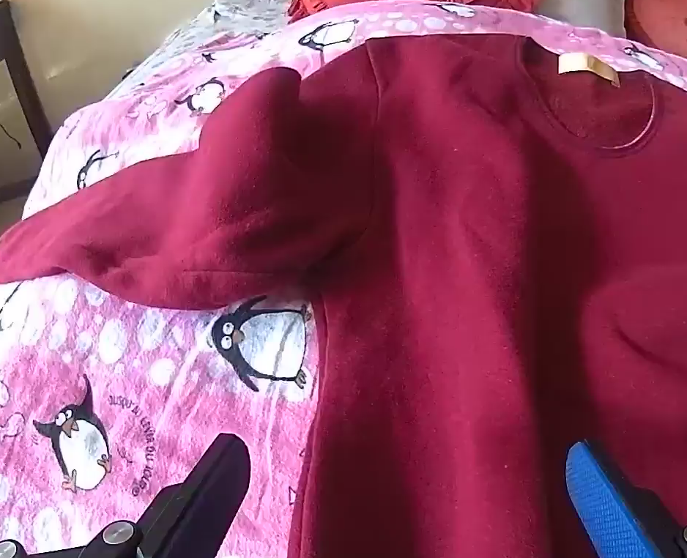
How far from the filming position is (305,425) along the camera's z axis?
0.194 metres

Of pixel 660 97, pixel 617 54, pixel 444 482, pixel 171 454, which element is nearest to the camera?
pixel 444 482

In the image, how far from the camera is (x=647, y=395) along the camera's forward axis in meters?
0.156

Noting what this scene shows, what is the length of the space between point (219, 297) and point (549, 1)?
0.718 m

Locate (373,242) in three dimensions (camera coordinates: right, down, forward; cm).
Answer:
(1.6, -2.0, 24.2)

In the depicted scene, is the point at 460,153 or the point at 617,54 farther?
the point at 617,54

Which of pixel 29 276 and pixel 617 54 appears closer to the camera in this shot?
pixel 29 276

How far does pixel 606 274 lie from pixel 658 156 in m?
0.110

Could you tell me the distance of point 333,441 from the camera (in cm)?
17.3

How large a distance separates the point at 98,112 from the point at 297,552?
1.329ft

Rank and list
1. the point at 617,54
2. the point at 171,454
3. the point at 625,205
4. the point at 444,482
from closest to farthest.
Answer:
1. the point at 444,482
2. the point at 171,454
3. the point at 625,205
4. the point at 617,54

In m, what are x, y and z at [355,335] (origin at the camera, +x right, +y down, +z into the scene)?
(0.006, 0.026, 0.211)

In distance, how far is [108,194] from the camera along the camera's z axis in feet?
0.962

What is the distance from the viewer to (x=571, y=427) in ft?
0.528

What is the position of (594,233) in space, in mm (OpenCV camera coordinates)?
(140, -29, 227)

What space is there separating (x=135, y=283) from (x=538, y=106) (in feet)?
0.860

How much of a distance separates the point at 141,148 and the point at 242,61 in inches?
5.28

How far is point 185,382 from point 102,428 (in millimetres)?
51

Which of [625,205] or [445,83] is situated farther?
[445,83]

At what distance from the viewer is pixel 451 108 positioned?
0.253 meters

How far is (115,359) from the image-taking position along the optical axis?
0.218m

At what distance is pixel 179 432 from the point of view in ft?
0.635

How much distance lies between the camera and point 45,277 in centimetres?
24.6
